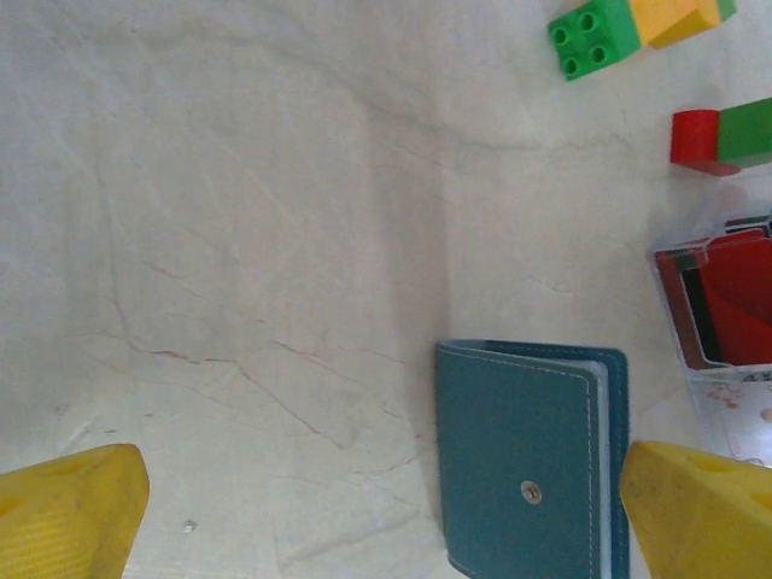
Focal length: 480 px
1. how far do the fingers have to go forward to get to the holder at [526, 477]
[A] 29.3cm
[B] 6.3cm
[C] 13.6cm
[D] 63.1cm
B
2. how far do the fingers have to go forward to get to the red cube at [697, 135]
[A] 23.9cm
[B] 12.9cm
A
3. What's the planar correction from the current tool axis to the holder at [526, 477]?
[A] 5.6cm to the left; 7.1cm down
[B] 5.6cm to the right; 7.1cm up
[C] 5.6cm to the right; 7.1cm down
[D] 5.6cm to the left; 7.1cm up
C
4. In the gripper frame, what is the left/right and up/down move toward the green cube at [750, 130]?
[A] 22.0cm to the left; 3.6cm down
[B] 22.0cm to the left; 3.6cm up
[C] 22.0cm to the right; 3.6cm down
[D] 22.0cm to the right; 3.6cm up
D
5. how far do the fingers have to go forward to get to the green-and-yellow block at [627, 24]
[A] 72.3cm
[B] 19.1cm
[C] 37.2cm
B
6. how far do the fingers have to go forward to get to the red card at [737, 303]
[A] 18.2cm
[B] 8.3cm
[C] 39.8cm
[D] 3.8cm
A
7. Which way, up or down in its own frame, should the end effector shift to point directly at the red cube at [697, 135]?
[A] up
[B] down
A
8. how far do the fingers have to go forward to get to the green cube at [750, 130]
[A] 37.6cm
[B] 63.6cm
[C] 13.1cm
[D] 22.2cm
D
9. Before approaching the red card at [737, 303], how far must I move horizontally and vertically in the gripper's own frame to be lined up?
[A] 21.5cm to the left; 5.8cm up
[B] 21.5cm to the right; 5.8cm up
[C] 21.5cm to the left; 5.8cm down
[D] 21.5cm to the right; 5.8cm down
D
